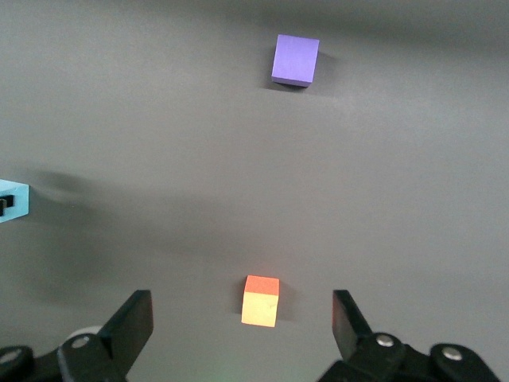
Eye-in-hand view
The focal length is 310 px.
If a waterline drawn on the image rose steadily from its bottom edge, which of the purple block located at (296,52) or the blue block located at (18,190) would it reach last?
The purple block
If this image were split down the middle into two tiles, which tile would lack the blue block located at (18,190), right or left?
Right
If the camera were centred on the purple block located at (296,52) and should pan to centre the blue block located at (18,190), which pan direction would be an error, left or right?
Right
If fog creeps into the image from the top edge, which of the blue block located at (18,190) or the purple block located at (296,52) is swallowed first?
The purple block
